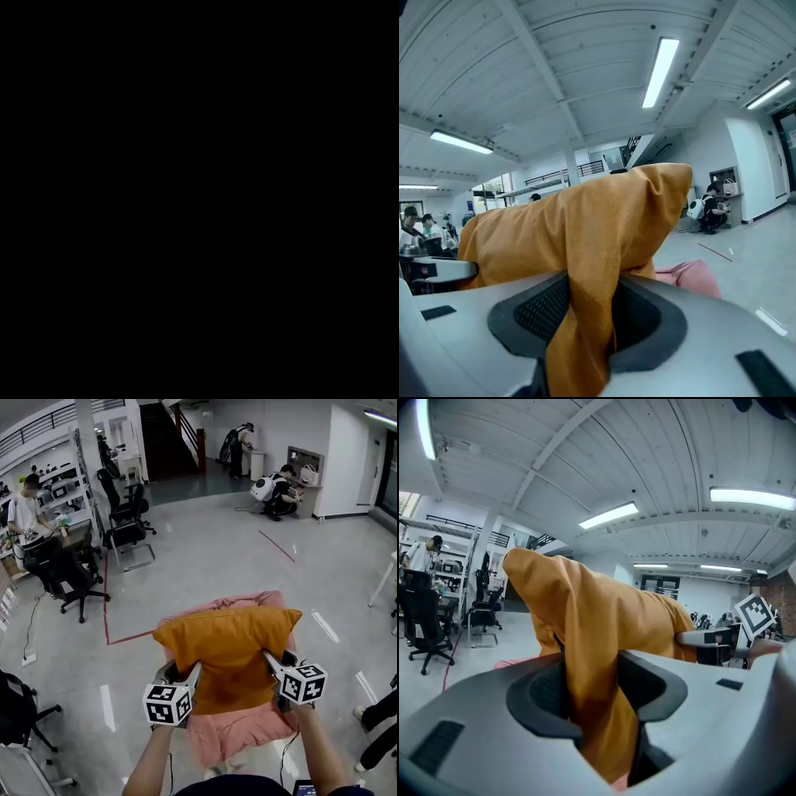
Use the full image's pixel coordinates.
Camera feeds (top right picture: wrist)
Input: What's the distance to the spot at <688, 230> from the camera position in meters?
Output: 2.9 m.
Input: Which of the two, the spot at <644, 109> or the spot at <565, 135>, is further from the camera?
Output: The spot at <565, 135>.
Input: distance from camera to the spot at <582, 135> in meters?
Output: 2.9 m.
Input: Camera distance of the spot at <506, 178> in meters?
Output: 6.6 m.
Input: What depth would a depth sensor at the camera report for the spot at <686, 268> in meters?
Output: 0.4 m.
